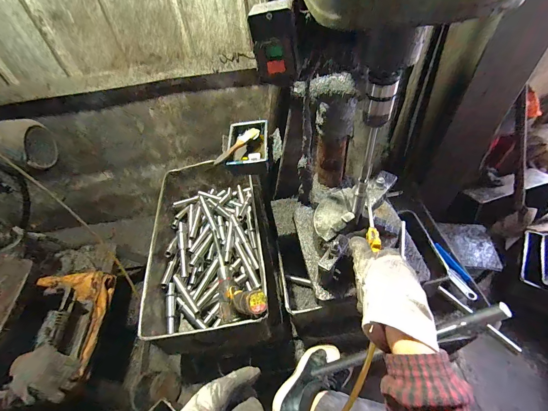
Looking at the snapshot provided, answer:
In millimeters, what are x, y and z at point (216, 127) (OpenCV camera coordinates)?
(-297, -405, 1460)

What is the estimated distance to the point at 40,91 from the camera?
118.7 cm

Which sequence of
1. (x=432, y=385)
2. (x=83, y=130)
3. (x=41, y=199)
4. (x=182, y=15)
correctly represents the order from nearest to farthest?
(x=432, y=385), (x=182, y=15), (x=83, y=130), (x=41, y=199)

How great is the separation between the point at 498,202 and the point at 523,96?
500 millimetres

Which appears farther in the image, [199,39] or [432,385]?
[199,39]

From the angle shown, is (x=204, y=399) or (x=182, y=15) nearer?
(x=204, y=399)

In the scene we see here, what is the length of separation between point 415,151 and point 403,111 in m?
0.245

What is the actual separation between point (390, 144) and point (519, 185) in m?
0.603

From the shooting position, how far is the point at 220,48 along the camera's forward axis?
45.24 inches

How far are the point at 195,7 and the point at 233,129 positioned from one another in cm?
63.5

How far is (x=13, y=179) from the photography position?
97.8cm

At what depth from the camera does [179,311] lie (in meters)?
0.815

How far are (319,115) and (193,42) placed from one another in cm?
74.4

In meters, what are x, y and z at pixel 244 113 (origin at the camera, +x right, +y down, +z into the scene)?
(-0.147, -0.461, 1.417)

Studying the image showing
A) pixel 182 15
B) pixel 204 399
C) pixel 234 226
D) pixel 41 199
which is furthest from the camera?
pixel 41 199

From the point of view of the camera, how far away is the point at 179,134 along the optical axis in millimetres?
1486

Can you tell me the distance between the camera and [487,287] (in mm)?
1427

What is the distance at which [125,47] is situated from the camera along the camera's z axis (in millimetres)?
1099

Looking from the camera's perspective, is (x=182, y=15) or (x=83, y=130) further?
(x=83, y=130)

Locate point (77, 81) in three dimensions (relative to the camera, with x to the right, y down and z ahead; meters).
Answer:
(-0.803, -0.508, 1.154)

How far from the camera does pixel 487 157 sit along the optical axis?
146.2 cm

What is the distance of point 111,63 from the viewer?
1.134 metres

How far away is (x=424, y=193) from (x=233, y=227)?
2.876ft
